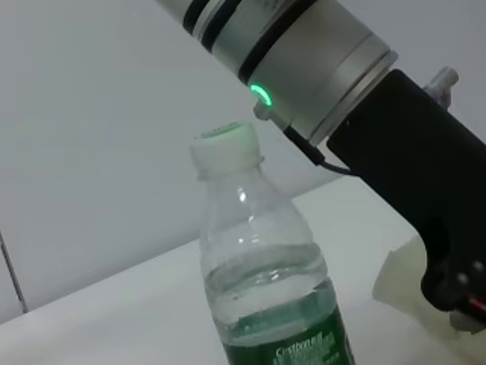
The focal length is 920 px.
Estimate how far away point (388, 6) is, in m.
0.91
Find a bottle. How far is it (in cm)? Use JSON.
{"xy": [269, 292], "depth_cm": 42.2}
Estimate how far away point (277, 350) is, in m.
0.42
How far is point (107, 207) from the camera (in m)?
0.90
